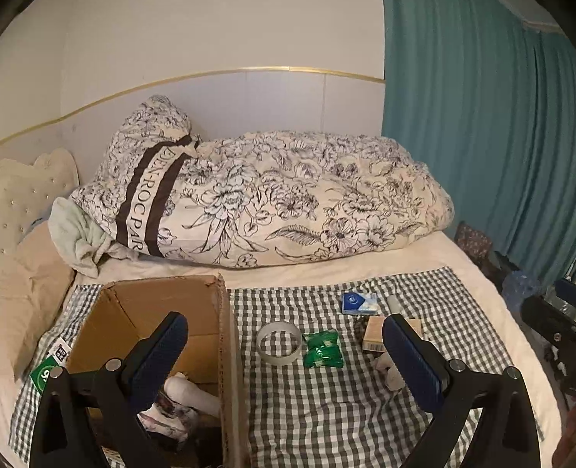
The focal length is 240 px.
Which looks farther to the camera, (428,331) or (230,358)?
(428,331)

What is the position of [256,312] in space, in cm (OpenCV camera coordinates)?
(-6.4, 15.9, 46.2)

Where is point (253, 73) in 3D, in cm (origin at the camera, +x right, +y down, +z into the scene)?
(-16.6, -80.7, 98.7)

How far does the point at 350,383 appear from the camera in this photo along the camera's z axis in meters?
0.330

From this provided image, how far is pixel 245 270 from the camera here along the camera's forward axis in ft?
1.920

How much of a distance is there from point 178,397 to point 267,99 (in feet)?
4.001

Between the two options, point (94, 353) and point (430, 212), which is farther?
point (430, 212)

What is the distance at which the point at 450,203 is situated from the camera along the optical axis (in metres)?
0.755

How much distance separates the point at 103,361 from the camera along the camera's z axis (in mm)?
247

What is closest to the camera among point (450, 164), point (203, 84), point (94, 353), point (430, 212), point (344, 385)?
point (94, 353)

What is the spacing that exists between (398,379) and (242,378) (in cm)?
24.5

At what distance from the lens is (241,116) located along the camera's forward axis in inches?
43.13

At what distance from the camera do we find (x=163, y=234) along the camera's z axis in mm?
502

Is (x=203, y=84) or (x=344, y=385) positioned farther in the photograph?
(x=203, y=84)

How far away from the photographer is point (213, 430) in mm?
236

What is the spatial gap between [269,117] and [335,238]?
82.5cm

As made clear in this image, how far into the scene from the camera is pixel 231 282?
21.43 inches

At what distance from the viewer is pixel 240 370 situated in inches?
12.25

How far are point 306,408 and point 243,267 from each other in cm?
36.2

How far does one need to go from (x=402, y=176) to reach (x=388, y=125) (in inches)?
26.05

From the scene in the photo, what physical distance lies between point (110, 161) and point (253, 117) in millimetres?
724

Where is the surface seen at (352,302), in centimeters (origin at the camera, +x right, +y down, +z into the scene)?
(13.4, 14.0, 46.6)

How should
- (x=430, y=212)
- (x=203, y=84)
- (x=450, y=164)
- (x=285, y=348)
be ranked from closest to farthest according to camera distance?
(x=285, y=348), (x=430, y=212), (x=203, y=84), (x=450, y=164)
